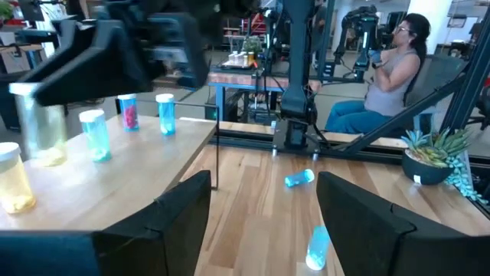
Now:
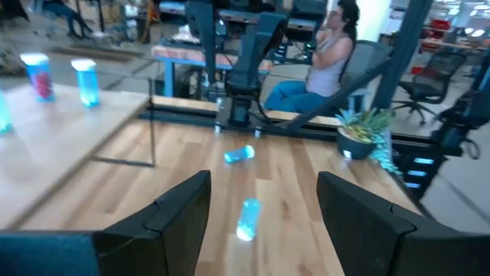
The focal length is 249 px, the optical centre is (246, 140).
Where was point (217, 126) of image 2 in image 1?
[274, 149]
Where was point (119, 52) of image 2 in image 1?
[172, 79]
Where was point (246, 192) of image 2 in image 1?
[309, 218]
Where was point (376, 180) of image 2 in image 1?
[455, 208]
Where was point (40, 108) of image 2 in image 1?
[128, 137]
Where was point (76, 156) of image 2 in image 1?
[163, 182]
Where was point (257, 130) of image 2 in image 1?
[315, 153]
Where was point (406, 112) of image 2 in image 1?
[478, 128]
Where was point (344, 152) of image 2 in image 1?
[414, 176]
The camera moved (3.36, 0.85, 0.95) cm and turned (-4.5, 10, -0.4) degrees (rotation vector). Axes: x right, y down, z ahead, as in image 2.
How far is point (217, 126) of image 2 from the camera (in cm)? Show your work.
Match in image 1: (274, 149)
Lens distortion: small
Corrected for the turn = (274, 149) rotated by (4.5, -10, 0.4) degrees = (230, 129)
Shift in x = 230 - 217 = 13 px
Pixels from centre = 230 - 246 = -16 px
Depth = (focal length × move right - pixels from centre × move ahead) / shift = (249 × 3.36 - (-16) × 0.95) / 13 = (836.64 - (-15.2)) / 13 = 851.84 / 13 = 65.5 cm
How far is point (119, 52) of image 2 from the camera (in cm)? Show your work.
Match in image 1: (172, 79)
Lens distortion: small
Corrected for the turn = (172, 79) rotated by (4.5, -10, 0.4) degrees = (120, 52)
Shift in x = 120 - 119 = 1 px, too small to triangulate
Estimated depth ≈ 460.9 cm
